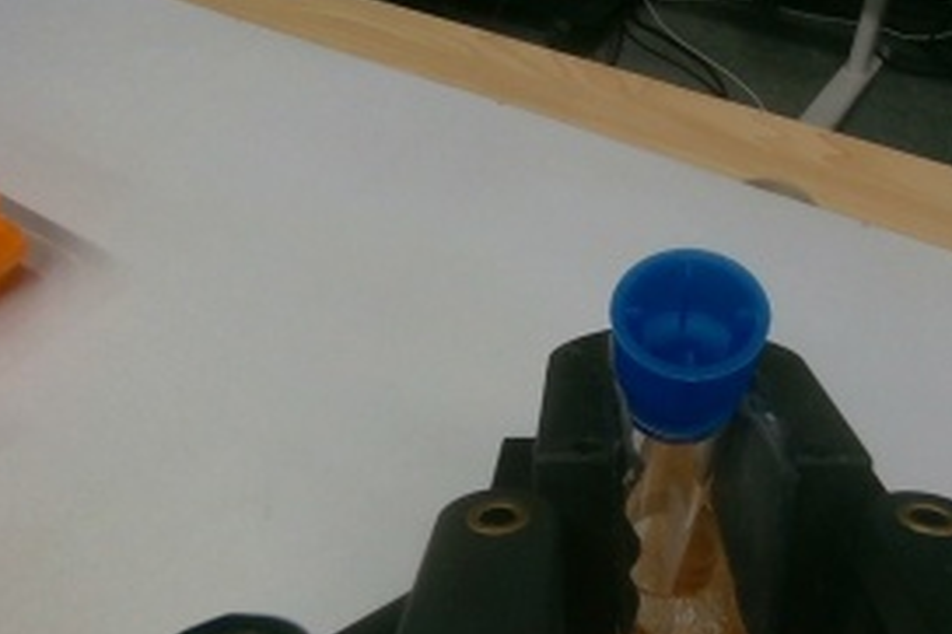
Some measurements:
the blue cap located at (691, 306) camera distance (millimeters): 85
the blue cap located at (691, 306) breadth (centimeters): 1.6
